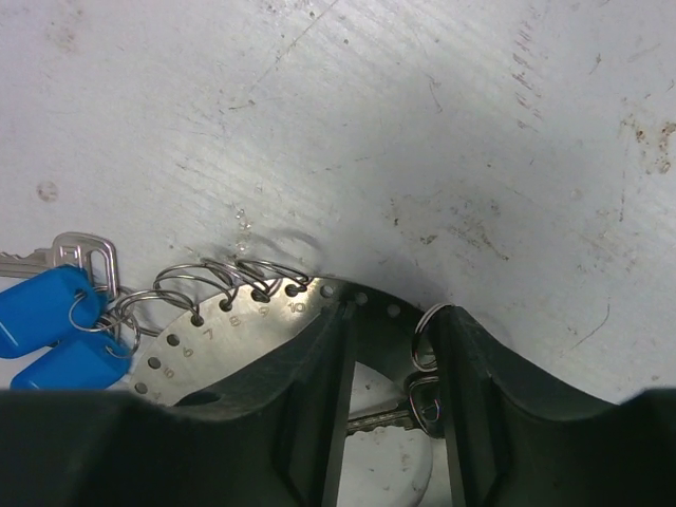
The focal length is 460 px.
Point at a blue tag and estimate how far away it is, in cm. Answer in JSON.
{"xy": [17, 321], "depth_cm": 15.0}
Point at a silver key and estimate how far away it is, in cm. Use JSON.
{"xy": [73, 247], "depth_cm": 14.8}
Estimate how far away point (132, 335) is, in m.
0.158
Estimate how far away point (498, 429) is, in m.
0.062
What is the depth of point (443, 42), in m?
0.128
